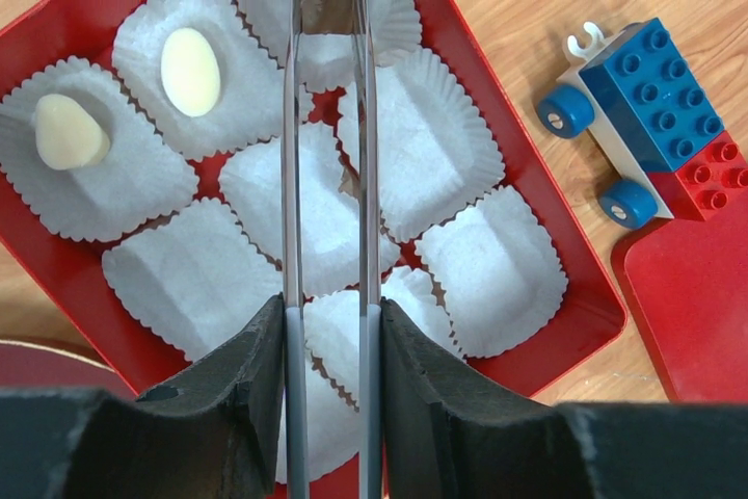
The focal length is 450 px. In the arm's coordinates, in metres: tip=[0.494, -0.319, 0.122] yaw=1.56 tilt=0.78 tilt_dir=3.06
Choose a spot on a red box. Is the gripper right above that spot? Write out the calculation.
Red box: at (65, 28)
Going straight down, the gripper lands at: (322, 268)
Offset right in the image: about -0.109 m
Offset up in the image: about 0.105 m
Image right, in the arm's axes = (cos(yaw), sin(yaw)) = (cos(1.56), sin(1.56)) = (0.011, 1.000)
Image up, in the arm's axes = (-sin(yaw), cos(yaw)) = (-1.000, 0.011)
Move = offset right * image right + offset up * image up = -0.109 * (0.011, 1.000) + 0.105 * (-1.000, 0.011) = (-0.106, -0.108) m
Target = tip + move = (0.494, -0.319) + (-0.106, -0.108) = (0.388, -0.427) m
Distance to move = sqrt((-0.106)^2 + (-0.108)^2) = 0.151 m
Lined up (within 0.02 m)? 0.151 >= 0.02, so no
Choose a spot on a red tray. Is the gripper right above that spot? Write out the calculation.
Red tray: at (692, 265)
Going straight down, the gripper lands at: (322, 268)
Offset right in the image: about 0.226 m
Offset up in the image: about 0.000 m
Image right, in the arm's axes = (cos(yaw), sin(yaw)) = (cos(1.56), sin(1.56)) = (0.011, 1.000)
Image up, in the arm's axes = (-sin(yaw), cos(yaw)) = (-1.000, 0.011)
Move = offset right * image right + offset up * image up = 0.226 * (0.011, 1.000) + 0.000 * (-1.000, 0.011) = (0.002, 0.226) m
Target = tip + move = (0.494, -0.319) + (0.002, 0.226) = (0.496, -0.093) m
Distance to move = sqrt(0.002^2 + 0.226^2) = 0.226 m
Lined up (within 0.02 m)? 0.226 >= 0.02, so no
